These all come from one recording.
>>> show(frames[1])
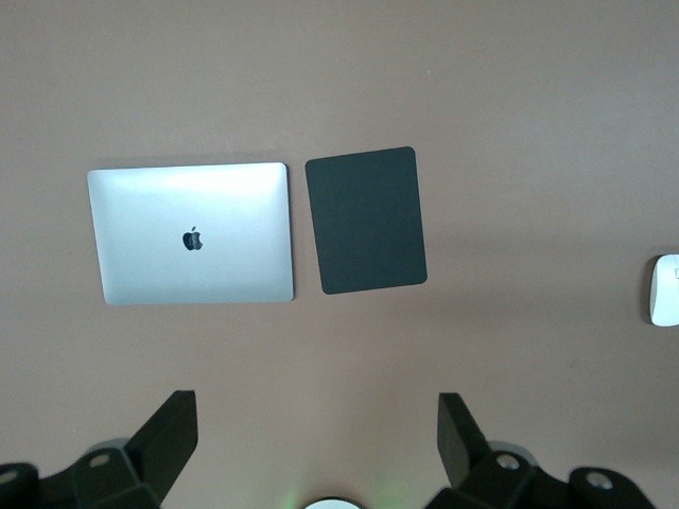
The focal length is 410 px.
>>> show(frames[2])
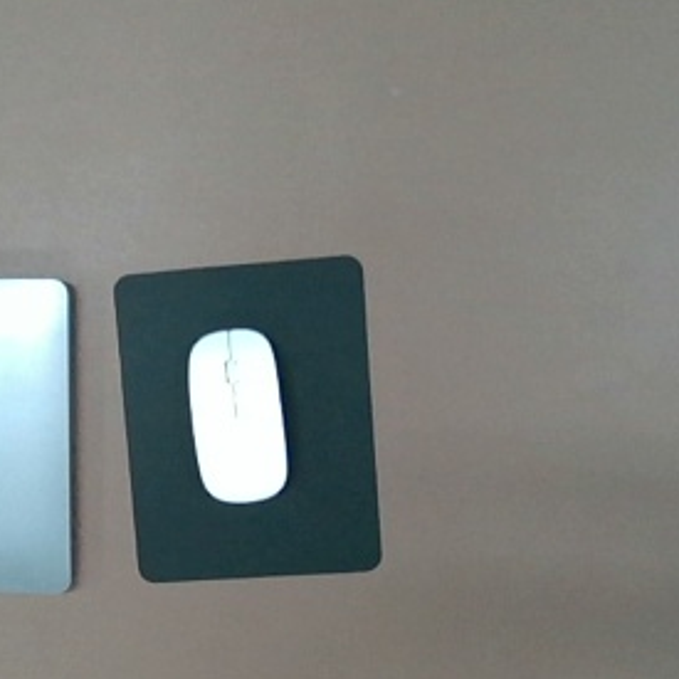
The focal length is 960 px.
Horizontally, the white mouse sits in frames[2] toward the left.
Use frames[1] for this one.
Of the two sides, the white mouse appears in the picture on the right.
